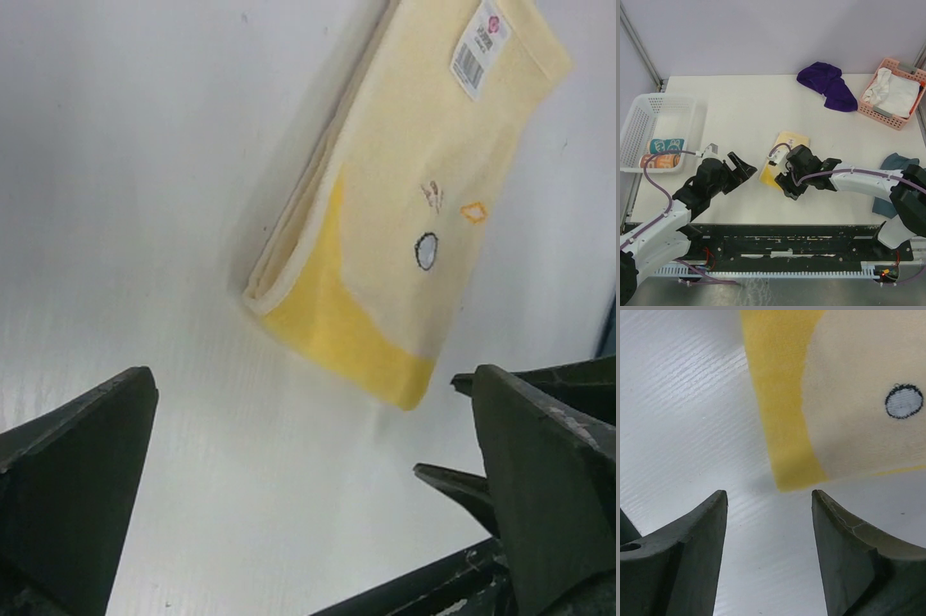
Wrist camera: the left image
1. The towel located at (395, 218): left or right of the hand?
right
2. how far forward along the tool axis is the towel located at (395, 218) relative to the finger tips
around 12.4 cm
